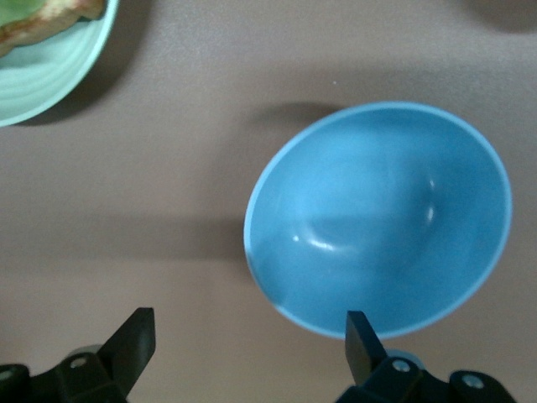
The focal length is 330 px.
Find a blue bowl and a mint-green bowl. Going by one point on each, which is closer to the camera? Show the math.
Blue bowl: pixel (379, 211), depth ≈ 21.7 cm
Mint-green bowl: pixel (42, 71), depth ≈ 18.2 cm
Depths: 18.2 < 21.7
Answer: mint-green bowl
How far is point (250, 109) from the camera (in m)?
0.198
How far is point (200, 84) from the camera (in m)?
0.192
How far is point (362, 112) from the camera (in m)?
0.161
